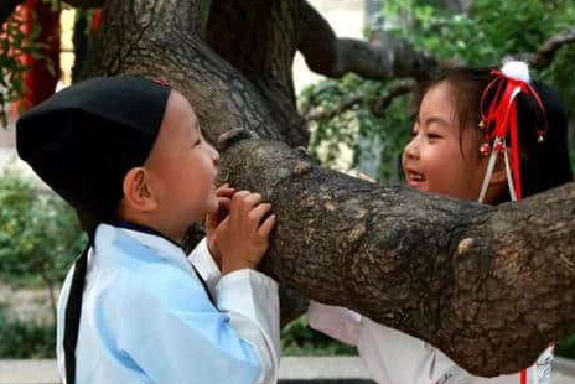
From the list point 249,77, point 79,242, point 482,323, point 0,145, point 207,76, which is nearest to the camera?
point 482,323

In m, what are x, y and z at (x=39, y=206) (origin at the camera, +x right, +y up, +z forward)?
(-1.84, -0.11, 7.69)

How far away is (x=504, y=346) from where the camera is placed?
126 centimetres

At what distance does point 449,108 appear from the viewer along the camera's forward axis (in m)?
1.91

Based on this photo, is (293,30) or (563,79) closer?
(293,30)

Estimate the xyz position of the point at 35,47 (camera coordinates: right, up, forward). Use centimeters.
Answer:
(-90, 52, 371)

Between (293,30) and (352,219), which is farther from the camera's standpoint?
(293,30)

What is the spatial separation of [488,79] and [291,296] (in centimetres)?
79

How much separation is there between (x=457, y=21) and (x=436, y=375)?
5.05 metres

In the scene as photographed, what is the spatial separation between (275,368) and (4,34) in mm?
2483

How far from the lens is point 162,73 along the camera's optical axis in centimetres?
215

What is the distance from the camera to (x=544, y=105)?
1933mm

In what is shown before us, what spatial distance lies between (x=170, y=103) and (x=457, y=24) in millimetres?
4969

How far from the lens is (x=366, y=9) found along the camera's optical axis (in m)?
8.11

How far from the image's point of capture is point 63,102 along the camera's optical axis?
1.51m

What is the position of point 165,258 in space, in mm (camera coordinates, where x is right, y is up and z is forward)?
(-184, -100, 1568)

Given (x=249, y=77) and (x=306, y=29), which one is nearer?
(x=249, y=77)

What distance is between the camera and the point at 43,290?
8.22 metres

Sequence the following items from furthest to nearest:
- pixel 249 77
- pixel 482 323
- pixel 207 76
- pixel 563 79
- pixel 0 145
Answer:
pixel 0 145 > pixel 563 79 > pixel 249 77 > pixel 207 76 > pixel 482 323

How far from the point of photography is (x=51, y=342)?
6572 millimetres

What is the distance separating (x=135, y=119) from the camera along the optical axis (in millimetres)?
1522

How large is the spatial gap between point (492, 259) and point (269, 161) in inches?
20.9

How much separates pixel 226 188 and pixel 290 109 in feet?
4.38
